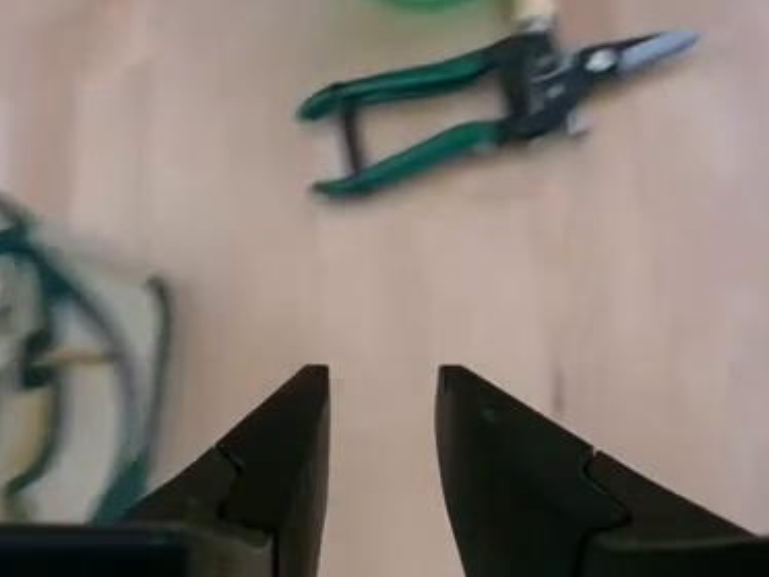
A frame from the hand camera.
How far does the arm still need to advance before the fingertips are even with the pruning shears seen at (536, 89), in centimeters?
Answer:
Roughly 20.2 cm
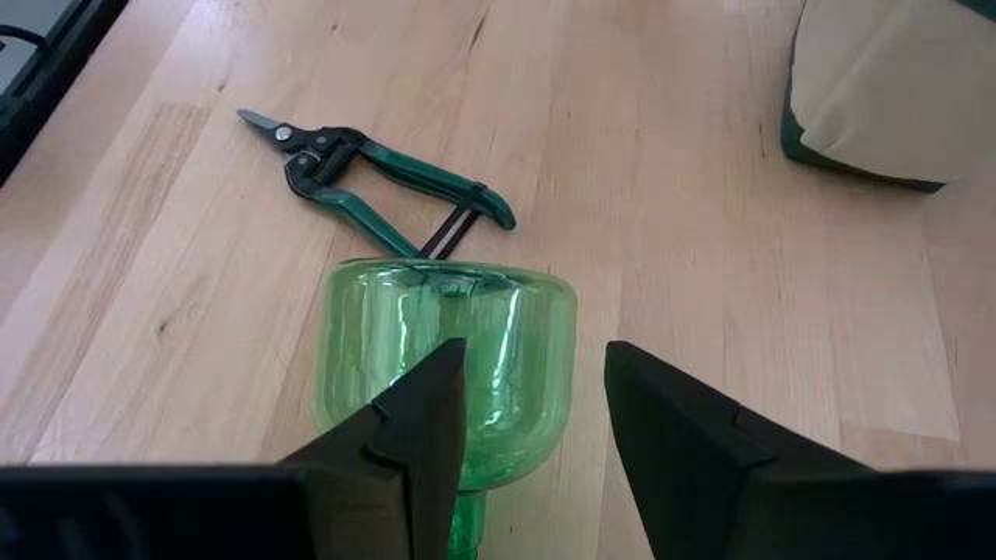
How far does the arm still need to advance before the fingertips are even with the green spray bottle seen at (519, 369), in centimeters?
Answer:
Roughly 2.0 cm
